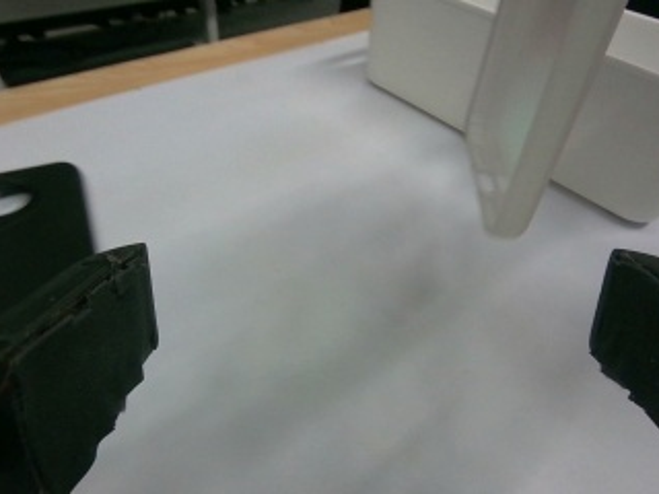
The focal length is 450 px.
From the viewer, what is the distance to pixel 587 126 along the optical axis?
0.282m

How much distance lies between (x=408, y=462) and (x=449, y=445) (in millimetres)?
20

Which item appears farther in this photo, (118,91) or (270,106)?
(118,91)

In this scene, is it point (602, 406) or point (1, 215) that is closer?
point (602, 406)

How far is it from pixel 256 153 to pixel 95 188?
0.356 feet

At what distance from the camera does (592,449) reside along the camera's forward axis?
7.55 inches

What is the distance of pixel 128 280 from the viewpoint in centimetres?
7.9

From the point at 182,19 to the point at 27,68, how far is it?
71.7 centimetres

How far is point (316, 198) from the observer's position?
29.5 cm

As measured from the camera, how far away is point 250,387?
200 millimetres

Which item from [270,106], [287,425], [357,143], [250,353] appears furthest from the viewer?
[270,106]

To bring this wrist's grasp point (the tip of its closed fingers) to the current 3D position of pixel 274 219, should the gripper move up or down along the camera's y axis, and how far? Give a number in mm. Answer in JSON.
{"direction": "up", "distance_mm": 25}

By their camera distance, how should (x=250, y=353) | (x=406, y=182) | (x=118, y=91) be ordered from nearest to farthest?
(x=250, y=353)
(x=406, y=182)
(x=118, y=91)

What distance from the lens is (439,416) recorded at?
0.648 ft

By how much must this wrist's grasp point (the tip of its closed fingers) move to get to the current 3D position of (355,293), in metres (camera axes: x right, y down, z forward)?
(0.004, 0.017, 0.128)

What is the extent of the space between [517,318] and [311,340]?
11.2 centimetres

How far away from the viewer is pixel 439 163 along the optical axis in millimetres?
333

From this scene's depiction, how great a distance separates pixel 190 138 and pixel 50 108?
5.96 inches

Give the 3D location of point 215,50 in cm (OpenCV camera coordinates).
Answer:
(-12.4, -21.4, 48.6)

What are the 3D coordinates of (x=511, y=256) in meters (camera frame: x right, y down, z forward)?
(0.111, 0.006, 0.271)

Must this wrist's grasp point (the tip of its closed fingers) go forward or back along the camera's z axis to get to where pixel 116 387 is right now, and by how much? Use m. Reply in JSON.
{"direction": "back", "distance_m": 0.038}

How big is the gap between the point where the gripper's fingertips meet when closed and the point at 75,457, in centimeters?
7.2

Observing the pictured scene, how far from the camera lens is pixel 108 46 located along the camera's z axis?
71.51 inches

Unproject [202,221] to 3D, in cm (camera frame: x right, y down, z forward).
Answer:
(-7.7, -1.6, 27.2)

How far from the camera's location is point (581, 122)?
0.929ft

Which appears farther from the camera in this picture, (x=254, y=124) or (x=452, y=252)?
(x=254, y=124)

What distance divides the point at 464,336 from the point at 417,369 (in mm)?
34
